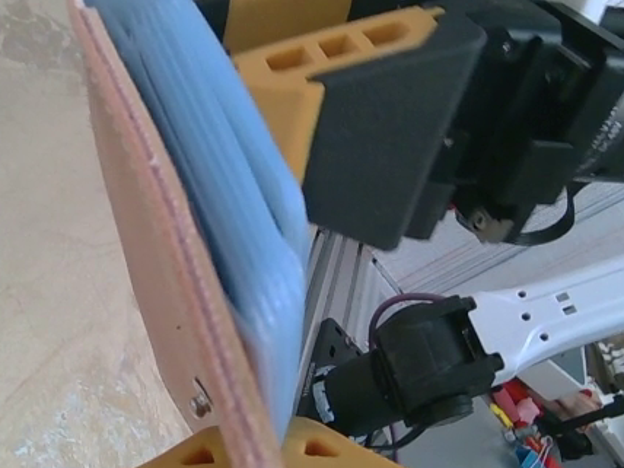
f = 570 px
Prompt: Estimate, in the real 3D scene, the distance from the surface at (483, 83) to the surface at (250, 35).
Response: 0.074 meters

Prompt: Check the photo: how much farther is the surface at (80, 146) than the surface at (56, 448)?
Response: 0.138 meters

Prompt: Tell me how far into the scene the surface at (419, 255) sits, measured from the camera.
Response: 0.777 meters

Prompt: What's the depth of the surface at (343, 215) in this frame?
Response: 0.146 meters

